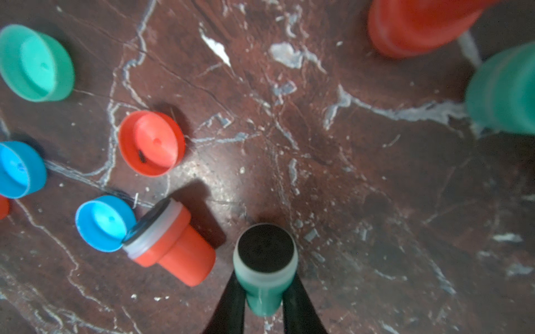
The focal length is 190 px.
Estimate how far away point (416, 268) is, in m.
0.089
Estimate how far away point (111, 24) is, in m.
0.076
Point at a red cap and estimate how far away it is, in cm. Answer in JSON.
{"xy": [151, 137], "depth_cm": 8.4}
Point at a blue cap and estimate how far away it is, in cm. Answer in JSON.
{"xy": [104, 216], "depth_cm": 9.9}
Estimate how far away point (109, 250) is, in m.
0.096
